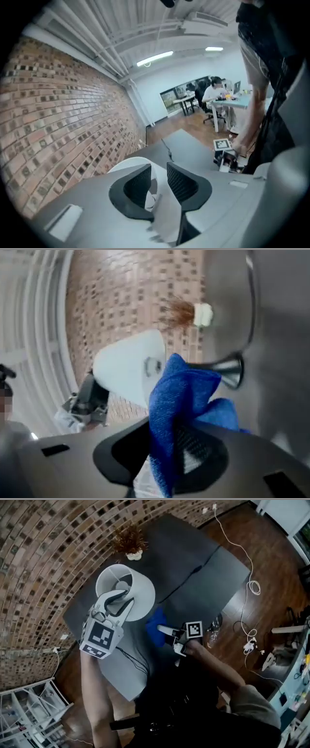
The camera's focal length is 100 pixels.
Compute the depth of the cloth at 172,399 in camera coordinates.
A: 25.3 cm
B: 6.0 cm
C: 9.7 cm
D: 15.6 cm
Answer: C: 9.7 cm
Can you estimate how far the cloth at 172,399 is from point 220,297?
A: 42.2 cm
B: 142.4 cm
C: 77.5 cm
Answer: A: 42.2 cm
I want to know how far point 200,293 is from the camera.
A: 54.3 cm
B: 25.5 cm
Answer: A: 54.3 cm
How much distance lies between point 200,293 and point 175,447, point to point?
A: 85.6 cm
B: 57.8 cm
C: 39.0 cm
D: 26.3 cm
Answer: A: 85.6 cm
